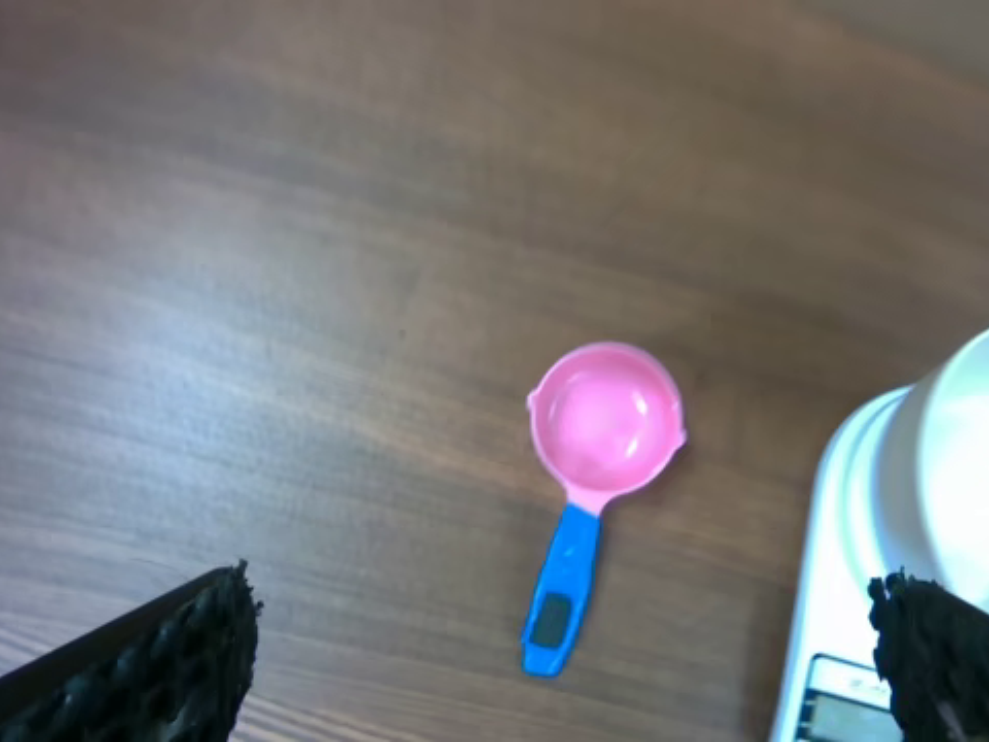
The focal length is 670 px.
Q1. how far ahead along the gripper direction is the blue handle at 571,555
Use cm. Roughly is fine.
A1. I'd say 18 cm.

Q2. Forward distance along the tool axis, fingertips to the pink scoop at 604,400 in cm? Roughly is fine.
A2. 24 cm along the approach axis.

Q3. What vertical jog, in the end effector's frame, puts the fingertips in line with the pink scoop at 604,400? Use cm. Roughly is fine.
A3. Go 10 cm down.

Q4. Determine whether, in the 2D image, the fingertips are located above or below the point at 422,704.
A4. The fingertips appear above the point at 422,704 in the 2D image.

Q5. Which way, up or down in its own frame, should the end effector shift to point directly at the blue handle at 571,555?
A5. The gripper should go down.

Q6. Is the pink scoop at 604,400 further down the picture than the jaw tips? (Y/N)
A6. N.

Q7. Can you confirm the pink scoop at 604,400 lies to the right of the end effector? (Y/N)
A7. Y.

